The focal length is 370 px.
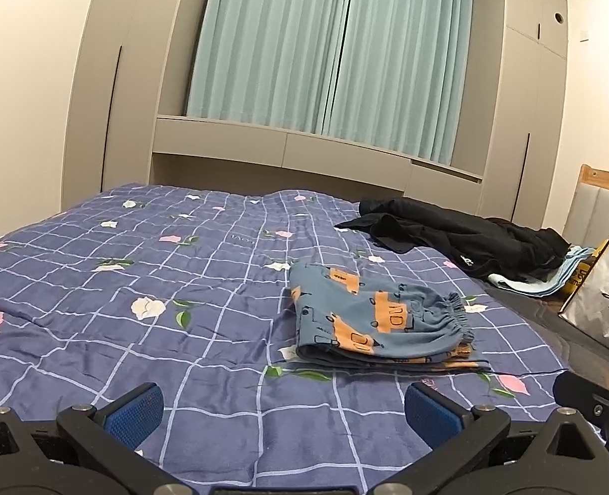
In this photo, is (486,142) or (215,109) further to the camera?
(215,109)

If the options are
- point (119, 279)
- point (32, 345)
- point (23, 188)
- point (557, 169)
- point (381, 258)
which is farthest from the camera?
point (557, 169)

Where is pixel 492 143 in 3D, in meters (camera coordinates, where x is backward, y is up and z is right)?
(-1.966, 0.643, 1.100)

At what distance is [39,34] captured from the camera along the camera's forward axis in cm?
123.6

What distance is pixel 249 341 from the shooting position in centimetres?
38.6

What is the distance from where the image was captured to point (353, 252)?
0.827 m

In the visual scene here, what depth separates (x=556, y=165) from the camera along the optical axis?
2.008 meters

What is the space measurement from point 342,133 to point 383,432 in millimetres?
2264

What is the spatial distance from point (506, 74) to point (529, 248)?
147.8 centimetres

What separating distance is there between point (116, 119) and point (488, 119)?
6.932 feet

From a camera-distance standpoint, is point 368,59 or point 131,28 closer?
point 131,28

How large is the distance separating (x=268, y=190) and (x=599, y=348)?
1742 millimetres

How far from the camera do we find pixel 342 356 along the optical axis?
1.182ft

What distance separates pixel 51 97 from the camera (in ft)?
4.949

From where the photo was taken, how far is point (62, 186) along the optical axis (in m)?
1.805

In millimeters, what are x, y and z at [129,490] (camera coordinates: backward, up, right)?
(-53, -44, -32)

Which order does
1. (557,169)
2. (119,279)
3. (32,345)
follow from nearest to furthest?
(32,345)
(119,279)
(557,169)

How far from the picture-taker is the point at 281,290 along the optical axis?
21.66 inches

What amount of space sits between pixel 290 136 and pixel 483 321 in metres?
1.560

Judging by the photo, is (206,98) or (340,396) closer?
(340,396)

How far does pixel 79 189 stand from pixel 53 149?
0.290m

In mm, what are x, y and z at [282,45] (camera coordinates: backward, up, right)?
(-2179, 1311, -126)

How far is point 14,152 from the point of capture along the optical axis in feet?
4.302
